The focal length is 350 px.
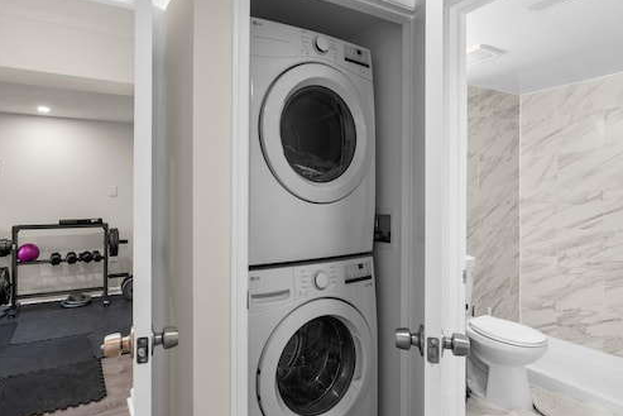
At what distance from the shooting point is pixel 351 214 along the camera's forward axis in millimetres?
1579

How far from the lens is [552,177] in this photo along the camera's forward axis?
10.7ft

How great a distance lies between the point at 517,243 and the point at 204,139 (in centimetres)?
326

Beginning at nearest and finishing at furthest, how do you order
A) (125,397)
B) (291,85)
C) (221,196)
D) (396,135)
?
1. (221,196)
2. (291,85)
3. (396,135)
4. (125,397)

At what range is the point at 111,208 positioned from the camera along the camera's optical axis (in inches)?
184

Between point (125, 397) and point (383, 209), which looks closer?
point (383, 209)

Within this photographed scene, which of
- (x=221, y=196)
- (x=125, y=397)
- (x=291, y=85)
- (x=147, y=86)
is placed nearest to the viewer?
(x=147, y=86)

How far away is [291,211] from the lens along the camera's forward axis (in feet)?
4.60

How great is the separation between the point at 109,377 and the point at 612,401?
3.29 m

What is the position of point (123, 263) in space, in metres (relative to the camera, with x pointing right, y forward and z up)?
(-2.65, 4.75, -0.78)

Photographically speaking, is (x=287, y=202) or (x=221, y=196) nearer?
(x=221, y=196)

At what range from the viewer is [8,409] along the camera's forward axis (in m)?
1.96

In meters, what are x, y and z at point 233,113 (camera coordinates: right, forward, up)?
(-0.25, 1.11, 0.30)

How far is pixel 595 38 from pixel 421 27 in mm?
2082

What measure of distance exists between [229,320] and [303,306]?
385 millimetres

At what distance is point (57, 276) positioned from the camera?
4335 millimetres

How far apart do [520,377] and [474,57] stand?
6.85 feet

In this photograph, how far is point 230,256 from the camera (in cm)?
112

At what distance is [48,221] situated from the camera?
4.26 meters

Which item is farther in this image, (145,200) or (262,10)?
(262,10)

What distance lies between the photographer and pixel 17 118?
4.03 metres

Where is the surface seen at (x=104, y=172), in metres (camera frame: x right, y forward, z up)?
(-2.85, 4.59, 0.49)

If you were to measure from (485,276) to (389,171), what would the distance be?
1.94m
